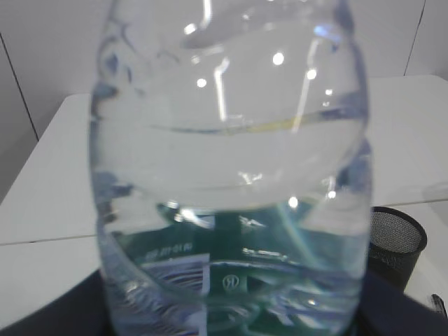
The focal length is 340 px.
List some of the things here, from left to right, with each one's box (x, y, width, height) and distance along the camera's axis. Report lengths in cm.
1. black mesh pen holder: [368, 206, 59, 85], 45.4 cm
2. black pen: [431, 294, 17, 24], 45.2 cm

